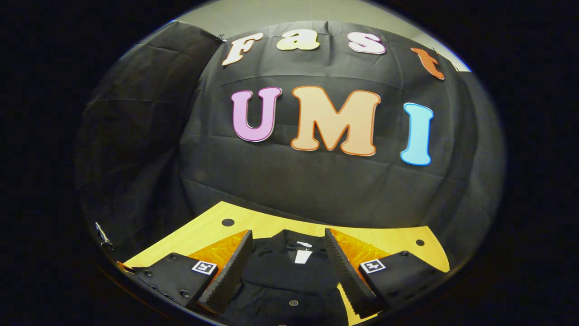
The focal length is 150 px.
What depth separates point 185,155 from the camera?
0.856 m

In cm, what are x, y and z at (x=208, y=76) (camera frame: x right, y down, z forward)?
(-50.9, -75.3, 66.4)

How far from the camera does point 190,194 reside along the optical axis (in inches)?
36.44

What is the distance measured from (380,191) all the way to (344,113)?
38.5 cm

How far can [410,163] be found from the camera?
1.498 ft

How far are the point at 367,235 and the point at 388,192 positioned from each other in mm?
218

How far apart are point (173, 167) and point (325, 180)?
98.5cm

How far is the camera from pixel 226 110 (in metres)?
0.677

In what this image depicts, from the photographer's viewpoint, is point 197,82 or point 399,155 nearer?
point 399,155

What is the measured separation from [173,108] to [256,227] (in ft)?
3.147

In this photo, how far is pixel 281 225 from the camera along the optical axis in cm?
56.4

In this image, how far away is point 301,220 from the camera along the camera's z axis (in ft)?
2.233

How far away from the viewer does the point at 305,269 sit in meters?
0.322

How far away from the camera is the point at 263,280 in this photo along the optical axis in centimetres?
26.8

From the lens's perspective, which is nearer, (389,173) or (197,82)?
(389,173)

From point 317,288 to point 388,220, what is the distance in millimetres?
488

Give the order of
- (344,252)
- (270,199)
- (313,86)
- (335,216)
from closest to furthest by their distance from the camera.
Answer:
(344,252) → (313,86) → (335,216) → (270,199)

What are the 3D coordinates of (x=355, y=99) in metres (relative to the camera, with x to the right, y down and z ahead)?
(0.281, -0.351, 0.477)

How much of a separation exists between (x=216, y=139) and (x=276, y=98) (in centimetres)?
40.6

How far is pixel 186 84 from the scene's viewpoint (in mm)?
617

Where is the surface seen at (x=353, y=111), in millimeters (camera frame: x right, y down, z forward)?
(268, -295, 494)

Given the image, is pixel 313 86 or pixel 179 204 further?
pixel 179 204

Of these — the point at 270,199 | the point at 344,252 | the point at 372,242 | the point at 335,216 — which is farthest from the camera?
the point at 270,199
